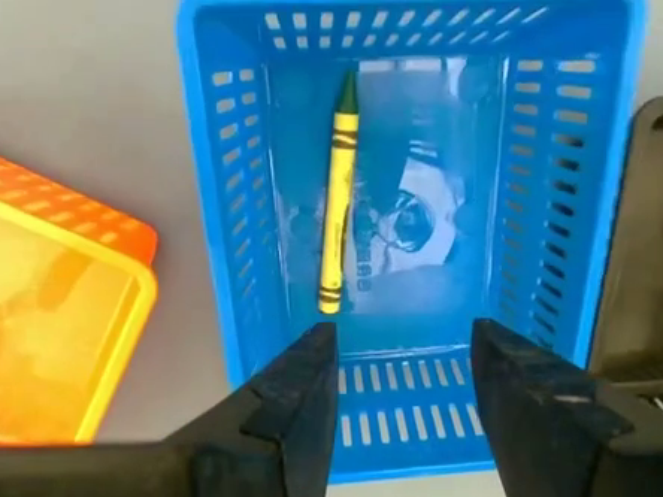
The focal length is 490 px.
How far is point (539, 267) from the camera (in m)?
0.172
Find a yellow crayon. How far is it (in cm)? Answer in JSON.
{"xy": [347, 111], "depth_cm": 16.6}
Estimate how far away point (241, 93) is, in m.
0.142
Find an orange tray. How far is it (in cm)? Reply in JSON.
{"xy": [18, 281], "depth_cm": 18.8}
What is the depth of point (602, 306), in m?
0.155
